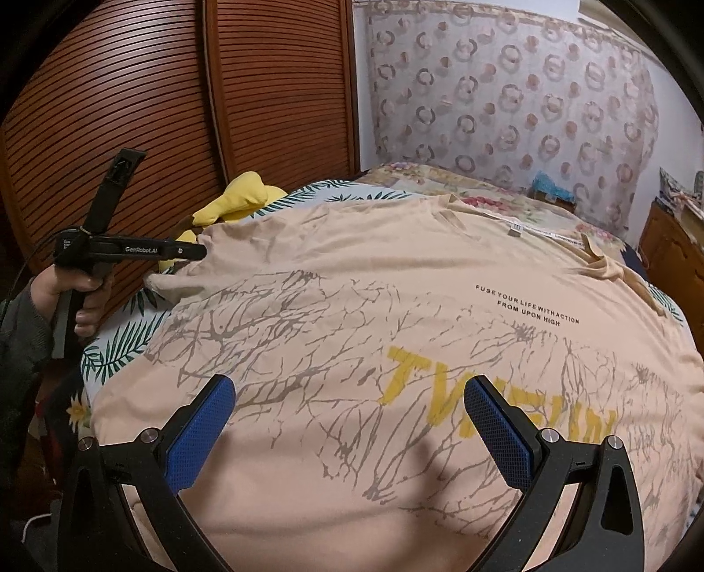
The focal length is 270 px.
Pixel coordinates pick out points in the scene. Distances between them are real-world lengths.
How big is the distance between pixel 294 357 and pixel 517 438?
165 mm

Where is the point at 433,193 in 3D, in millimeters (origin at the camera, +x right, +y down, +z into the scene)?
(354, -459, 1078)

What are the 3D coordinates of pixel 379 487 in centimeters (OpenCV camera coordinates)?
(1.7, 10.4, 13.0)

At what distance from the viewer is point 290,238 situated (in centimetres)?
32.2

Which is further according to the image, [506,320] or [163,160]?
[163,160]

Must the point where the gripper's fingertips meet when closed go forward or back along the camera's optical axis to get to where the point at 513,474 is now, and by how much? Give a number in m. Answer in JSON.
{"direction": "back", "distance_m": 0.065}

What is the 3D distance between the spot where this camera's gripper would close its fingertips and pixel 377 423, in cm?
5.3

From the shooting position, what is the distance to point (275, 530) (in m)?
0.110

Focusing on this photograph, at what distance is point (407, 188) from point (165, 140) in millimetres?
945

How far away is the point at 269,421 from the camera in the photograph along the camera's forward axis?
16.4 centimetres

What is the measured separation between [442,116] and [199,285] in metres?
2.046

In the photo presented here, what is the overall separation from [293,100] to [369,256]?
94.0cm

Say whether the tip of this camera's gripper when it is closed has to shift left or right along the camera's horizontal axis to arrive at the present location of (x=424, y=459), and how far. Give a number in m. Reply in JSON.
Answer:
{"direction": "right", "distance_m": 0.043}

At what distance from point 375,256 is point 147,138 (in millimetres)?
744

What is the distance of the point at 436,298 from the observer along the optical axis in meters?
0.243

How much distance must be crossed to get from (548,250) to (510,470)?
12.91 inches

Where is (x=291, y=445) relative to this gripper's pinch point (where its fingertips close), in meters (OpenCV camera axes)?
(-0.037, 0.051, 0.022)

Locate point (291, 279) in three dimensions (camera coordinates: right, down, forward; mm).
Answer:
(-57, -23, 272)

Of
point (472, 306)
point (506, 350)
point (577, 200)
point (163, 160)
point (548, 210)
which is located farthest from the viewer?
point (577, 200)

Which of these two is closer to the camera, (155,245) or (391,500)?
(391,500)

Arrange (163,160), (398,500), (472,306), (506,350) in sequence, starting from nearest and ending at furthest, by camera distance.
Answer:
(398,500) < (506,350) < (472,306) < (163,160)

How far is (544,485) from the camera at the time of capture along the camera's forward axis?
4.5 cm

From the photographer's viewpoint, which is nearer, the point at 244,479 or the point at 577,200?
the point at 244,479

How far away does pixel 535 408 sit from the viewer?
0.153 m

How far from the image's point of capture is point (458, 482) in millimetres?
126

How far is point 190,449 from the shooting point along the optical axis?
0.229ft

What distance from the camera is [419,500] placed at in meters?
0.122
